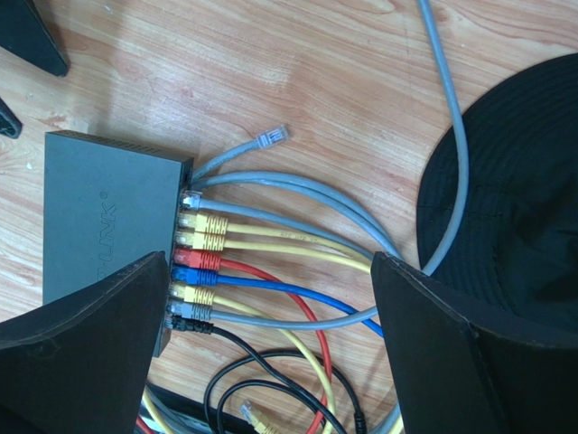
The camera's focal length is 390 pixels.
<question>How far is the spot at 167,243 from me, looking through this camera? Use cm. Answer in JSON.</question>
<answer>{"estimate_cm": 27.0}</answer>
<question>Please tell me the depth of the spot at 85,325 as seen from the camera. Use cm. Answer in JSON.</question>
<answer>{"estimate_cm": 8.3}</answer>
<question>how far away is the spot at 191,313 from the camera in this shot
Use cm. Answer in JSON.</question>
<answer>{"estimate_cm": 29.2}</answer>
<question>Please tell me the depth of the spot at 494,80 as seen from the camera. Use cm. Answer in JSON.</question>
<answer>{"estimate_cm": 26.7}</answer>
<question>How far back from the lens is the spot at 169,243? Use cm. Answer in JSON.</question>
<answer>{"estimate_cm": 26.9}</answer>
